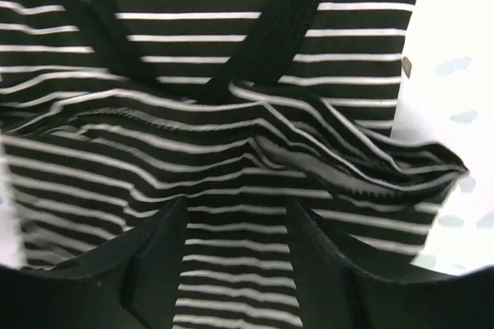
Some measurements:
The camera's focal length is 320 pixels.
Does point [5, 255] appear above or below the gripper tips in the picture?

below

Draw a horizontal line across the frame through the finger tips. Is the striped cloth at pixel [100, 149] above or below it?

above

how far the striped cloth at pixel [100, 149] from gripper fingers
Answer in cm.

~7.4 cm

